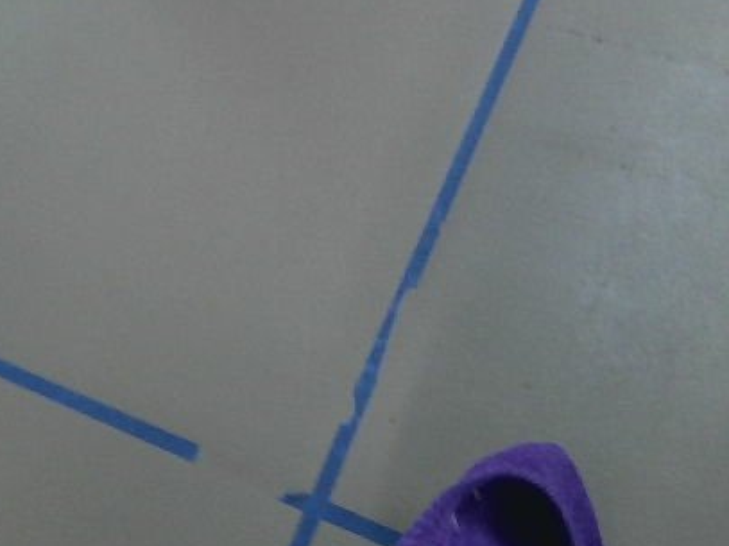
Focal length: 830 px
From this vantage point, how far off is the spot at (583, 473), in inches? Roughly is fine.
Looks like 17 inches.
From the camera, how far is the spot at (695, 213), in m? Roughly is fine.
I'd say 0.47 meters.
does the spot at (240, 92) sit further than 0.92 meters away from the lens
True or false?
False.
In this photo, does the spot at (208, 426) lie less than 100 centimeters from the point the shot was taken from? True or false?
True.
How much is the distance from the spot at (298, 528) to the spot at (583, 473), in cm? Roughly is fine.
About 15 centimeters.
